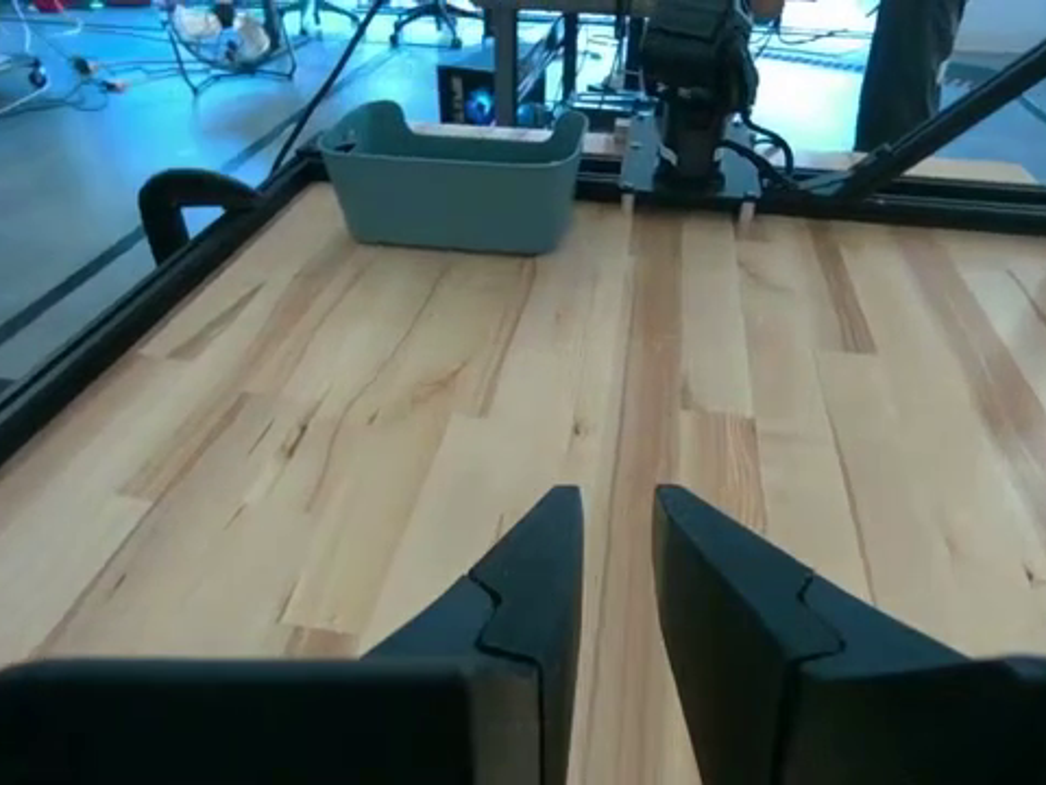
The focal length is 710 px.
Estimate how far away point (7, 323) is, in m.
2.154
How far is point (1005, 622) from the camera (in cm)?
31.6
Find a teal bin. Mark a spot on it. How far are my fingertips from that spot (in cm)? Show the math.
Where the fingertips would meet: at (621, 523), depth ≈ 11.0 cm
Teal bin: at (436, 192), depth ≈ 55.9 cm
Forward = object depth - fingertip depth = 55.9 - 11.0 = 44.9 cm
Right of the fingertips ≈ -10.5 cm
Down from the fingertips ≈ -18.3 cm
Total distance = √(forward² + right² + down²) = √(44.9² + (-10.5)² + (-18.3)²) = 49.6 cm
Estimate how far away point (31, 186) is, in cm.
300.2
